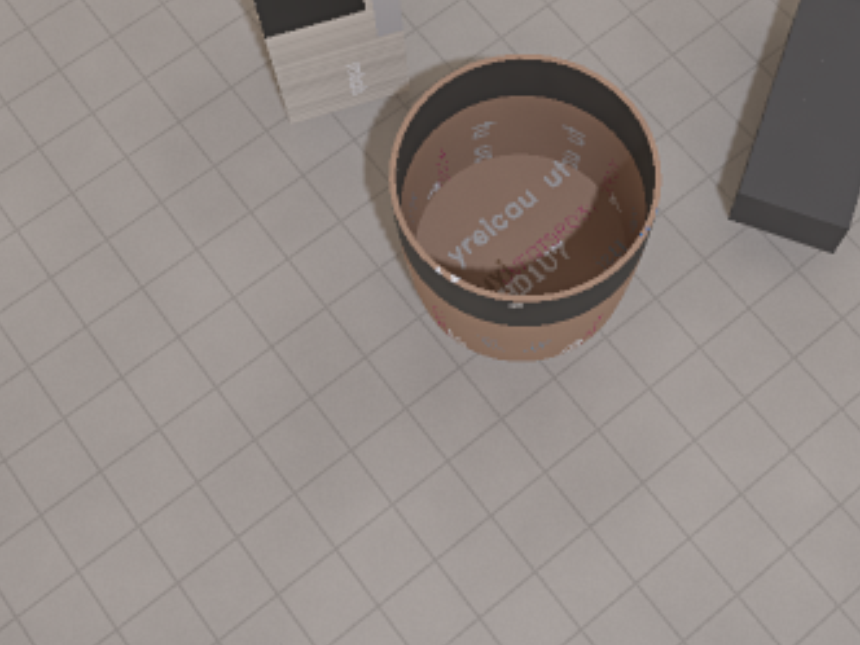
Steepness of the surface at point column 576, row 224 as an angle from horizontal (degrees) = 0
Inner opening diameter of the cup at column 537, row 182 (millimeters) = 60
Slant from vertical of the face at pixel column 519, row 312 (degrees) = 1
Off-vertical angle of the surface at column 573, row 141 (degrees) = 3
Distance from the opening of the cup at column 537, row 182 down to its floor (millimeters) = 49
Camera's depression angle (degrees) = 72
